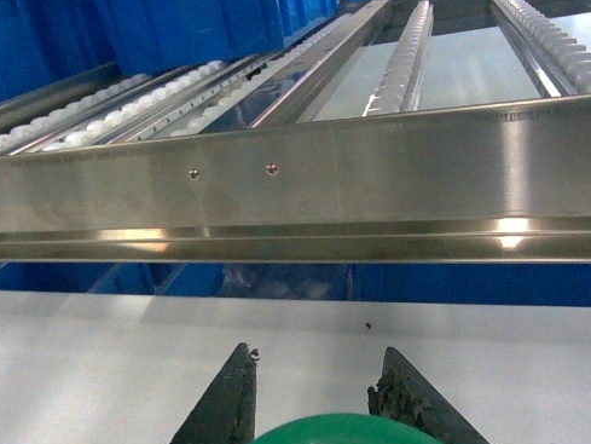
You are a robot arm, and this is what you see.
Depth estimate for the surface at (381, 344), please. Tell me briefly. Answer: The surface at (381, 344) sits about 36.8 centimetres away.
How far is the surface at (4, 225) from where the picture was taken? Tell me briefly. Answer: I'd say 40.5 centimetres.
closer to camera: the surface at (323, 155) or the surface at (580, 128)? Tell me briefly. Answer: The surface at (580, 128), I think.
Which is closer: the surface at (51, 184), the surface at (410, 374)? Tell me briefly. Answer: That would be the surface at (410, 374).
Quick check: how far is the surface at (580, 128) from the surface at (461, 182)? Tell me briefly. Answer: Just about 6.2 centimetres.
